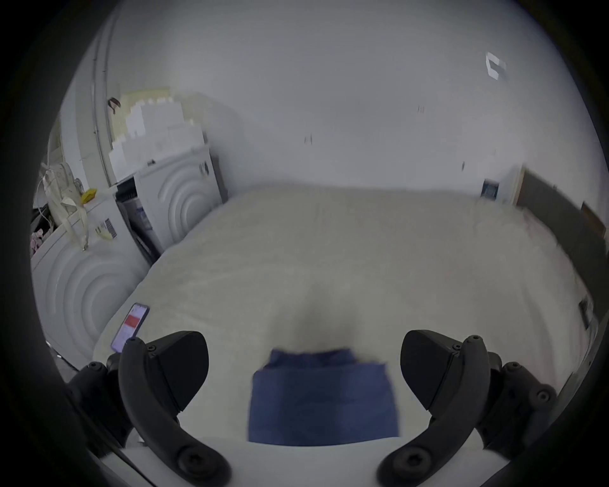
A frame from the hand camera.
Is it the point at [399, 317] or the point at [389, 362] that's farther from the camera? point at [399, 317]
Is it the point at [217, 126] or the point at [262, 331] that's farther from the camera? point at [217, 126]
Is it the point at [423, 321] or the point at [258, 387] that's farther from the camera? point at [423, 321]
